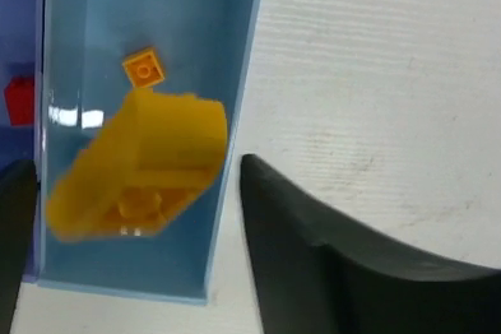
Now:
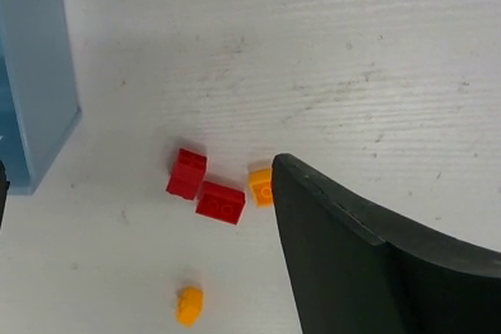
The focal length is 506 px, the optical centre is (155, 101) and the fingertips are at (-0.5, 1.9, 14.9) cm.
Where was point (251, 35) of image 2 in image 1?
[379, 158]
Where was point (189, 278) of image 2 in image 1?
out of view
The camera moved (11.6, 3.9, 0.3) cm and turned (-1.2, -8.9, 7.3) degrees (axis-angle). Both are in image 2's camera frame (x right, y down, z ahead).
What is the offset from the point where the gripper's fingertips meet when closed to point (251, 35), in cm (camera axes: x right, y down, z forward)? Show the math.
Match in image 1: (379, 158)
Lens distortion: small
Corrected for the turn = (379, 158) rotated by (1.2, 8.9, -7.3) degrees = (486, 115)
Shift in x = 486 - 251 = 235 px
Pixels from centre = 486 - 155 = 331 px
Depth = (focal length * move right - pixels from centre * move ahead) / shift = (506 * 11.6 - 331 * 0.3) / 235 = (5869.6 - 99.3) / 235 = 5770.3 / 235 = 24.6 cm
Right of the camera = (x - centre x) * depth / focal length = (251 - 155) * 24.6 / 506 = 4.7 cm
Down from the camera = (y - centre y) * depth / focal length = (35 - 101) * 24.6 / 506 = -3.2 cm
From the fingertips = (right, down, depth) - fingertips = (4.7, -3.2, 24.6) - (-0.5, 1.9, 14.9) = (5.2, -5.1, 9.7) cm
Between the fingers? no
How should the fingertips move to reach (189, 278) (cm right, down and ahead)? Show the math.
Match in image 1: out of view, so can't triangulate
Depth ≈ 31.0 cm
Right of the camera = (x - centre x) * depth / focal length = (189 - 155) * 31.0 / 506 = 2.1 cm
Down from the camera = (y - centre y) * depth / focal length = (278 - 101) * 31.0 / 506 = 10.8 cm
From the fingertips = (right, down, depth) - fingertips = (2.1, 10.8, 31.0) - (-0.5, 1.9, 14.9) = (2.6, 8.9, 16.1) cm
Between the fingers? no
